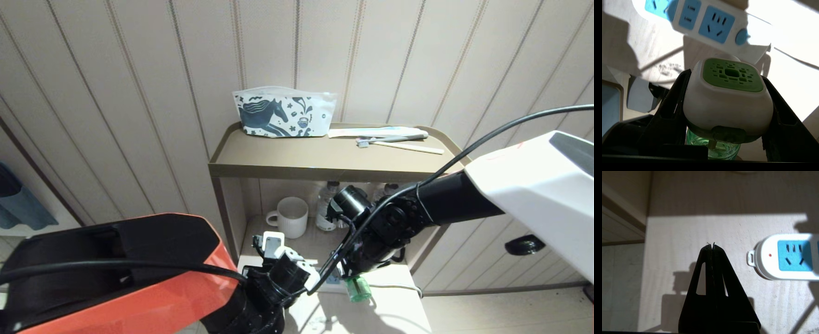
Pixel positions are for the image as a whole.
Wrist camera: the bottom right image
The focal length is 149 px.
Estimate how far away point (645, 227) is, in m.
0.23
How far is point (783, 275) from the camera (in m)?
0.17
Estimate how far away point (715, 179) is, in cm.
22.4
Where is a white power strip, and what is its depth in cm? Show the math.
Pixel: (798, 256)
Opposite edges: (794, 280), (795, 233)
Size in the image = √((795 - 794)² + (280 - 233)²) = 47 px
Physical size ≈ 5.5 cm
Distance from the camera = focal length · physical size / size in the image = 149 · 5.5 / 47 = 17.4 cm
